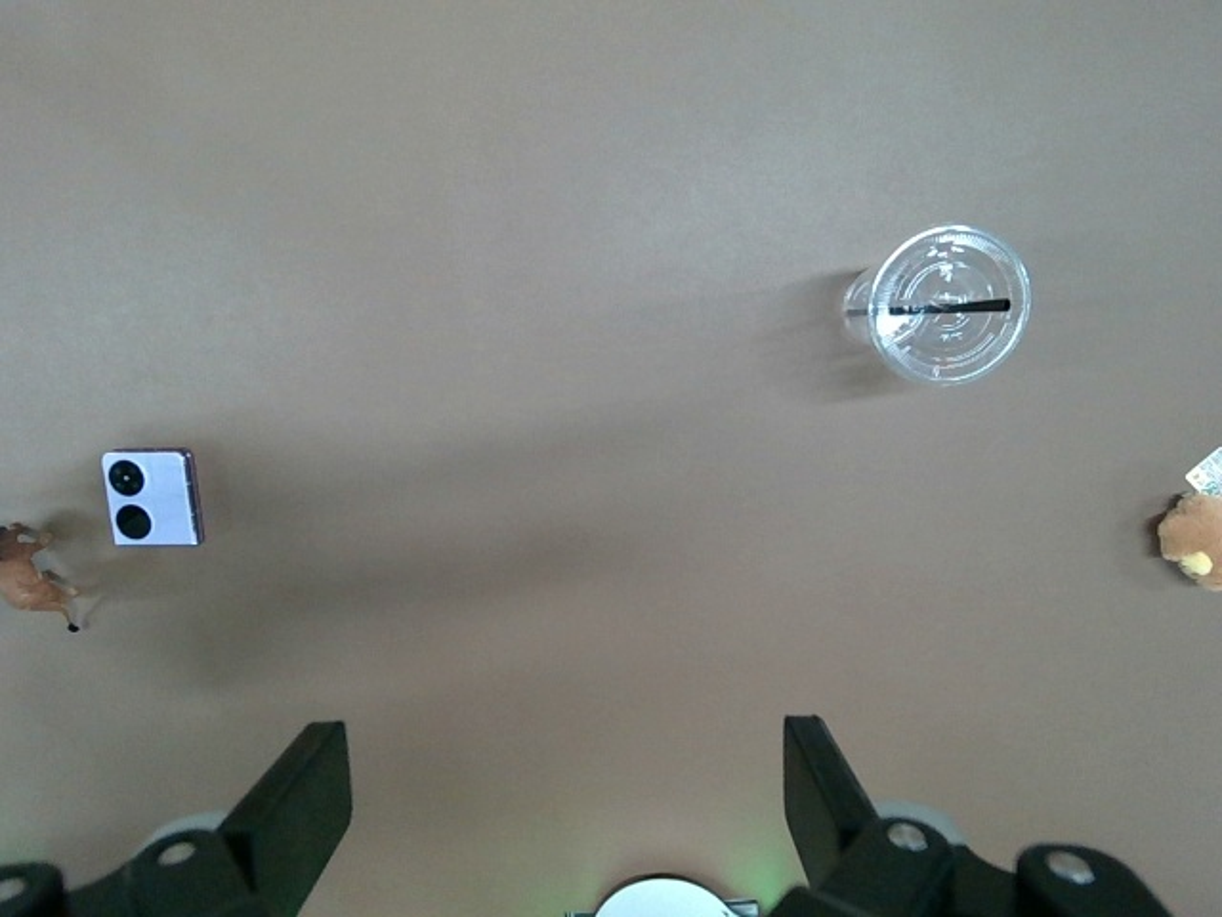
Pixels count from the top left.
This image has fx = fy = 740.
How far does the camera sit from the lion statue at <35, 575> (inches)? 25.1
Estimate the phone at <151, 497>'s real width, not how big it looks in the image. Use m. 0.081
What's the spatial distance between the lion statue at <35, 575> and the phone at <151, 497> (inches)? 4.9
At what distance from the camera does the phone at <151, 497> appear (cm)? 63.3
